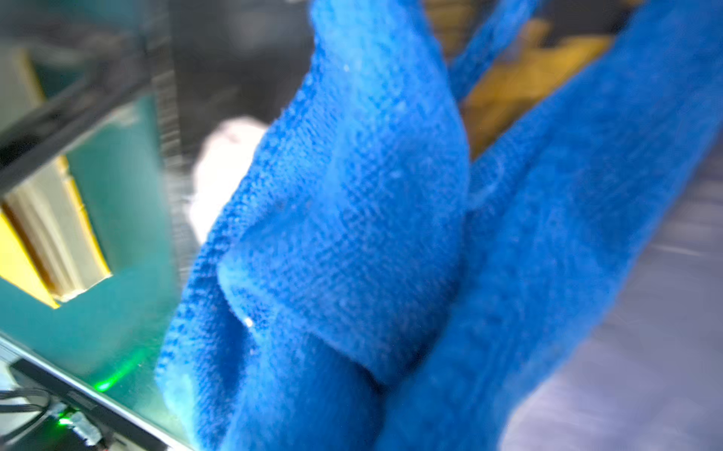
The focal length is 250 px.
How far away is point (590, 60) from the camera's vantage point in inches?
2.43

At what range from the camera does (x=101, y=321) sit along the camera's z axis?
0.17 metres

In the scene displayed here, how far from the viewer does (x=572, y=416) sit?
93 millimetres

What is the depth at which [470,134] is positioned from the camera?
0.237 ft

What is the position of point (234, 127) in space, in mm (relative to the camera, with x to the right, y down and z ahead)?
(-42, -31, 84)

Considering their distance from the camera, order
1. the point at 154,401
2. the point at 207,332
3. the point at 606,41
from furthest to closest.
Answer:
the point at 154,401, the point at 207,332, the point at 606,41

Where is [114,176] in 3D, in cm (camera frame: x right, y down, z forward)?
(-10.9, -2.0, 11.0)

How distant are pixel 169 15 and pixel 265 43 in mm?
33

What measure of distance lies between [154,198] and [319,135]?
8.7cm

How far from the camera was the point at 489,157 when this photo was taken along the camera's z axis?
0.07 m

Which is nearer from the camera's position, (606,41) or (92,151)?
(606,41)

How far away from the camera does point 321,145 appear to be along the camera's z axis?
0.07 meters

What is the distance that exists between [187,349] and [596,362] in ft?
0.43

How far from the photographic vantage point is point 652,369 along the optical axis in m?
0.08

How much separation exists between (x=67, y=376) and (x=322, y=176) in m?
0.33

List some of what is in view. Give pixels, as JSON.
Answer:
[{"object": "cloth", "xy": [352, 234]}]

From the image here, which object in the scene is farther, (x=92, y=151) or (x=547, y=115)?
(x=92, y=151)

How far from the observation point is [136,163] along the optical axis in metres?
0.10
